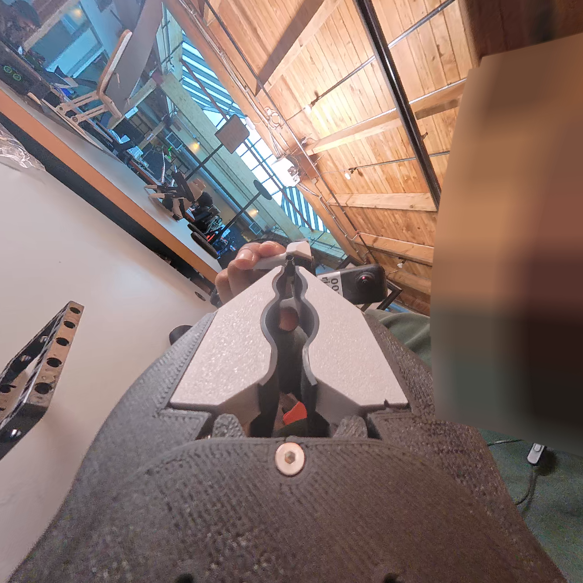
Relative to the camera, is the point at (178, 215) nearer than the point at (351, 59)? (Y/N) Y
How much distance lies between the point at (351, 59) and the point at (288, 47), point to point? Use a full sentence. The point at (351, 59) and the point at (288, 47) are 41.5 in apart.
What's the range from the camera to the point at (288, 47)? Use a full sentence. The point at (288, 47) has a depth from the camera of 132.5 in.
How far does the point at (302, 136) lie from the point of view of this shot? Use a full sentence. The range from the camera to the point at (302, 136) is 191.4 in.
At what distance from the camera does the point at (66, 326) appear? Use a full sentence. Seen from the camera, the point at (66, 326) lies at a depth of 5.5 in.
